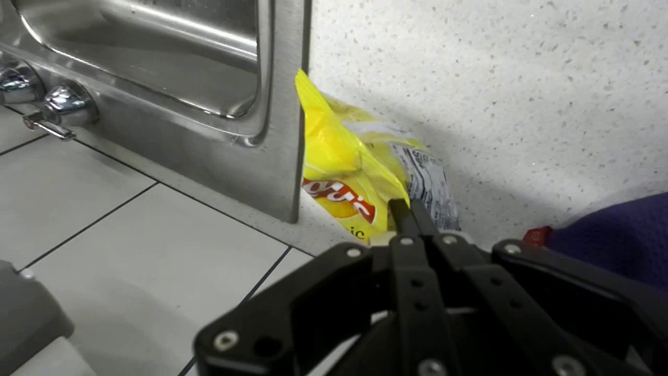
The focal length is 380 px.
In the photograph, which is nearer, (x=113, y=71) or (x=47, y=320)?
(x=47, y=320)

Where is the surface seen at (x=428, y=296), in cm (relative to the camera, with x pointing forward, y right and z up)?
(9.4, 2.3, -2.7)

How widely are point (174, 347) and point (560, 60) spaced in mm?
351

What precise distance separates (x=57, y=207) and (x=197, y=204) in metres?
0.149

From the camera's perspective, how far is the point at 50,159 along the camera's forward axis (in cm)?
48.5

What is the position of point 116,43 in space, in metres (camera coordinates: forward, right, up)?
(0.438, -0.251, 0.165)

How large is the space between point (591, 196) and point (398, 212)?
163 mm

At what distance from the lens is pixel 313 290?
0.103 m

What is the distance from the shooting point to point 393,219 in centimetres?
15.4

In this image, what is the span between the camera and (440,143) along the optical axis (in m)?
0.275

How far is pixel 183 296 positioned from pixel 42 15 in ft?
1.271

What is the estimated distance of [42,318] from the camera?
0.703 ft

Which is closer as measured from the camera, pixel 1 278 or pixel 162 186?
pixel 1 278

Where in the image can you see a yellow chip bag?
[334, 148]

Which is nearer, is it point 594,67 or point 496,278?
point 496,278

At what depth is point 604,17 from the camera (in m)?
0.197

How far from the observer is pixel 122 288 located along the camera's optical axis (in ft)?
1.189

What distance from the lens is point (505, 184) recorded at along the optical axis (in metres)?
0.267
